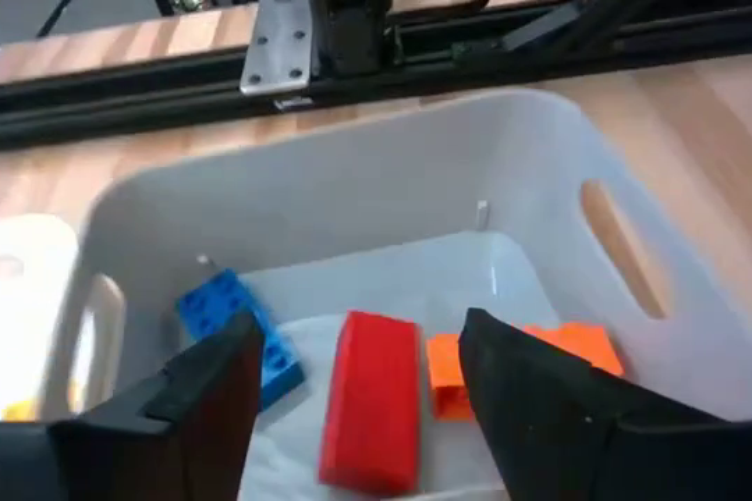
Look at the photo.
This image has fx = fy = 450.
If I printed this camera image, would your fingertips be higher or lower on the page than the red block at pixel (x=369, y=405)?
The fingertips are higher in the camera image.
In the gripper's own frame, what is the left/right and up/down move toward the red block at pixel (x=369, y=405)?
To line the gripper up with the red block at pixel (x=369, y=405) in its own frame, it should move 0.9 cm to the right and 5.3 cm down.
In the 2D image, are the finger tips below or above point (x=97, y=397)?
In the 2D image, the finger tips are above point (x=97, y=397).
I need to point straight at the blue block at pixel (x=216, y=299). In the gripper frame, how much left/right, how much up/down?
It's 5.9 cm to the left and 3.8 cm down.
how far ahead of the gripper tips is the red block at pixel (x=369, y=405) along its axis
Roughly 4.0 cm ahead of the tips.
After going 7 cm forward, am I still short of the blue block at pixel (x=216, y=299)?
Yes.
